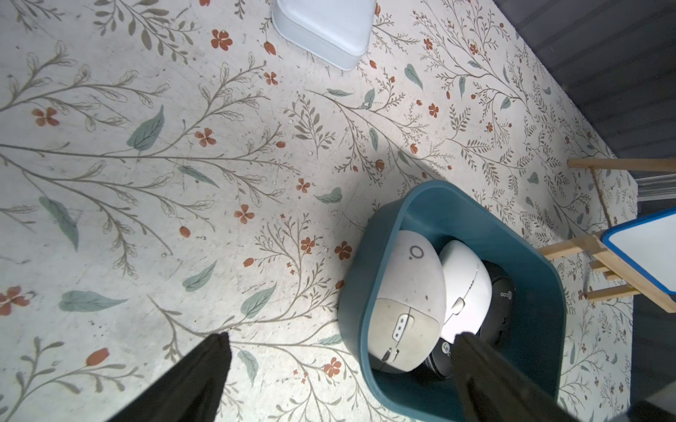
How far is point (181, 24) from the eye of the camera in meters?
0.184

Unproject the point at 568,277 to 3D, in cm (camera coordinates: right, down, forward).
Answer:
(38.3, 10.3, 39.3)

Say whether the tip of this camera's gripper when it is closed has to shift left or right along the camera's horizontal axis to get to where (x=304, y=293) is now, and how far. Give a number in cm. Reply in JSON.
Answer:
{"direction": "left", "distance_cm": 2.9}

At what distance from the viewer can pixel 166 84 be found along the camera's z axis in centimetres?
17.6

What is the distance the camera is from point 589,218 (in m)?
0.440

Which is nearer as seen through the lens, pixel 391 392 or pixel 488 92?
pixel 391 392

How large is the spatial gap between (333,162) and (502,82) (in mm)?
319

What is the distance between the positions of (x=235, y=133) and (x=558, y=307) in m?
0.367

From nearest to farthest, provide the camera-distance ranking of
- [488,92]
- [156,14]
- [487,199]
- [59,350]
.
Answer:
[59,350] < [156,14] < [487,199] < [488,92]

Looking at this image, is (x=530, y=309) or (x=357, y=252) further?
(x=530, y=309)

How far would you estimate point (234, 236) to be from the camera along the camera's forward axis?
18.6cm

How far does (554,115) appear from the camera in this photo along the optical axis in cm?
41.9

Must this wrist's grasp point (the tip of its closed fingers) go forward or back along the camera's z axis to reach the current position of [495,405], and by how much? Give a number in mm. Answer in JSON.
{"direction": "back", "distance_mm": 24}

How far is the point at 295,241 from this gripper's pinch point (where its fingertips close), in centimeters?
11.9

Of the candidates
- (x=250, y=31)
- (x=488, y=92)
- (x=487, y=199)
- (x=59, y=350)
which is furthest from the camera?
(x=488, y=92)

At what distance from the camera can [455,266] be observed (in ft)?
0.742

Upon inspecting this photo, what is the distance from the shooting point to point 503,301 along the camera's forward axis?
265 mm

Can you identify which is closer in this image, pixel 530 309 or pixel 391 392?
pixel 391 392

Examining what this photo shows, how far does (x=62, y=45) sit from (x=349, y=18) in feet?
0.686

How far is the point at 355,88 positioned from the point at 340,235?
14.4 centimetres

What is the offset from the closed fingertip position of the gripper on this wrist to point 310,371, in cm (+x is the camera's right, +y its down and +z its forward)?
(-2.4, 7.8, 10.6)

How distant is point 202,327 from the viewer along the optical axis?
0.563 feet

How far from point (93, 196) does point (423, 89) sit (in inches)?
12.65

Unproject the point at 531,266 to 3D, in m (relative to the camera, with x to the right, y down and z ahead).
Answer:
(0.215, 0.058, 0.263)

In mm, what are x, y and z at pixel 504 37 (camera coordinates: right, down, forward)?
(264, -256, 374)

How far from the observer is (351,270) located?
21.4 centimetres

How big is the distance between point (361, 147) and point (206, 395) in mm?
213
